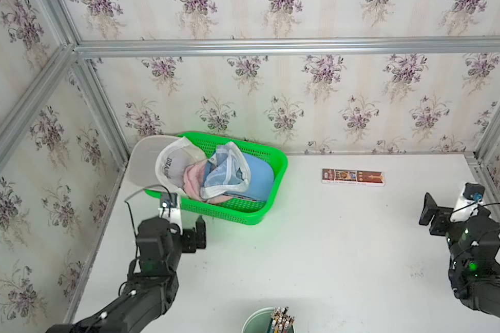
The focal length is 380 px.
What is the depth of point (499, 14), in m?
0.930
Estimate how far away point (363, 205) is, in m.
1.115
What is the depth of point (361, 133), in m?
1.217
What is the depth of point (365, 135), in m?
1.226
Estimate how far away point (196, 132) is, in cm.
118.7
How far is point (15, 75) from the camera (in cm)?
76.9
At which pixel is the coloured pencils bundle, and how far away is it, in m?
(282, 322), 0.698 m
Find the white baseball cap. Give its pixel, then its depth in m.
(157, 163), 1.058 m
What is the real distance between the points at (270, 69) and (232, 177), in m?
0.322
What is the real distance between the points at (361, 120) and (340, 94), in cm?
12.6
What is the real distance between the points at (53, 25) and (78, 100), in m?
0.198
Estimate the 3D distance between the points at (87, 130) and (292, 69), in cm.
60.4
